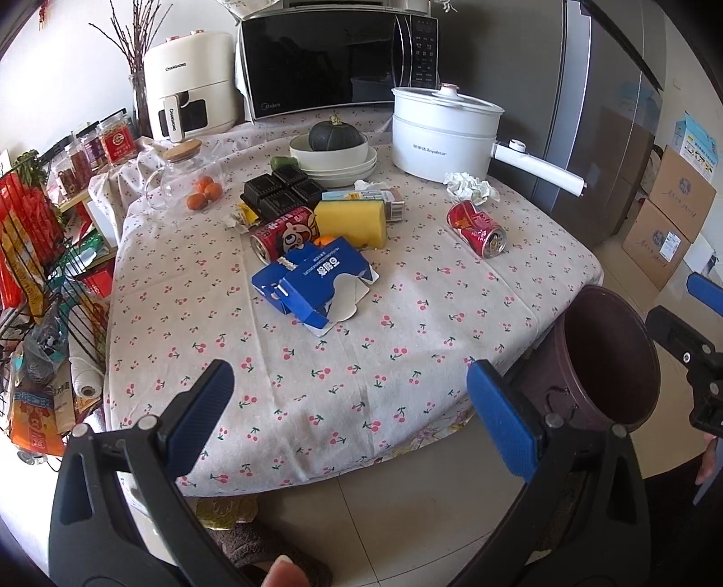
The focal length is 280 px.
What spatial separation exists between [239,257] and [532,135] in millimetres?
693

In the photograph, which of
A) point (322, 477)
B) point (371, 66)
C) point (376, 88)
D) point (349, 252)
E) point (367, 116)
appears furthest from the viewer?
point (367, 116)

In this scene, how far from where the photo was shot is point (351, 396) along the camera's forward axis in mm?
229

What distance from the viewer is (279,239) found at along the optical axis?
1.095 feet

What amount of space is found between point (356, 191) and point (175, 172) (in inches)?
13.58

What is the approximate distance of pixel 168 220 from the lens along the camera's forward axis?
17.99 inches

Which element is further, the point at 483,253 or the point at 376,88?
the point at 376,88

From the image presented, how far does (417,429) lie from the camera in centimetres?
24.8

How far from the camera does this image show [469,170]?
469 mm

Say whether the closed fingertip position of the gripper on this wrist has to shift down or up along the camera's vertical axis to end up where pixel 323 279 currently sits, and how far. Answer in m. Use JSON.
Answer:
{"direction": "up", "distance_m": 0.040}

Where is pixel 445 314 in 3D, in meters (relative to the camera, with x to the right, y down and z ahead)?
(0.103, 0.032, 0.285)

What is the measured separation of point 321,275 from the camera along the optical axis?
290mm

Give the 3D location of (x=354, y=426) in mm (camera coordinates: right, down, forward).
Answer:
(5, 130, 231)

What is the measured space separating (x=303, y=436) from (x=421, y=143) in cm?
49.1

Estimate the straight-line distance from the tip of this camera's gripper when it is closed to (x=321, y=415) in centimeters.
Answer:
12.3

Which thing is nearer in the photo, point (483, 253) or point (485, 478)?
point (483, 253)

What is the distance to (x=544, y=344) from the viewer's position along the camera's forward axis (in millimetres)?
335

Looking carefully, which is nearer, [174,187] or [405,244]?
[405,244]

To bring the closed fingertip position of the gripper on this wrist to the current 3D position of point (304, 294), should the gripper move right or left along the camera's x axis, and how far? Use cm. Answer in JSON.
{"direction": "left", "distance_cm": 4.5}

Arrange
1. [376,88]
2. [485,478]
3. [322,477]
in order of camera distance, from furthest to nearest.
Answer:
[376,88], [485,478], [322,477]

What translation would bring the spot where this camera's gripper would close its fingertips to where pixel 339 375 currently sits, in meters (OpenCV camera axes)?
(-0.010, 0.051, 0.124)

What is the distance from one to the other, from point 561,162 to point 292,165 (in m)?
0.582

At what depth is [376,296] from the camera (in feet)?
1.051

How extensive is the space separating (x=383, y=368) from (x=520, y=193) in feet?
2.097

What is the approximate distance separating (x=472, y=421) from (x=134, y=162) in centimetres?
98.5

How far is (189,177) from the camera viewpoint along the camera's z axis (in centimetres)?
50.3

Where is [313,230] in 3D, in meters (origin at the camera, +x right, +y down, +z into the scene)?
(-0.048, -0.071, 0.365)
